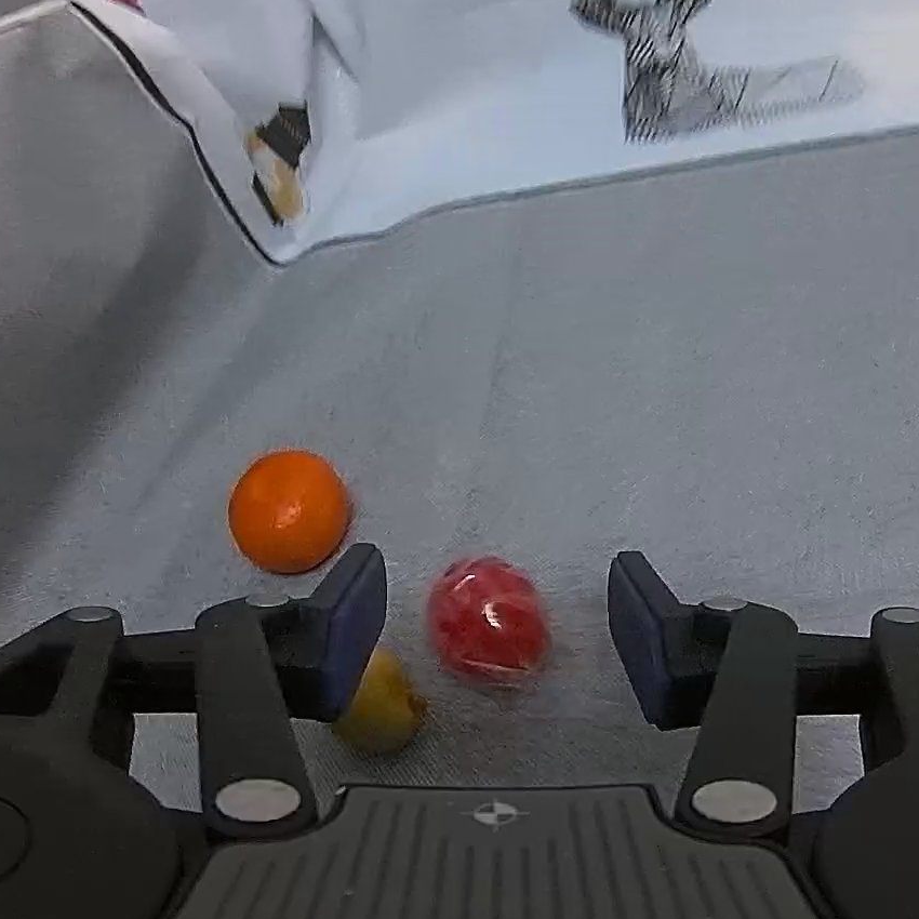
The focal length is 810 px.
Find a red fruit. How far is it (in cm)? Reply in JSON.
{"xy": [484, 610], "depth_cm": 18.3}
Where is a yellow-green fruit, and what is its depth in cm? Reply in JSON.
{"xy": [383, 718], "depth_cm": 18.0}
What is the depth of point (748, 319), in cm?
26.0
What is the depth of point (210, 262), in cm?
36.6
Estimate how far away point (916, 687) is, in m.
0.070
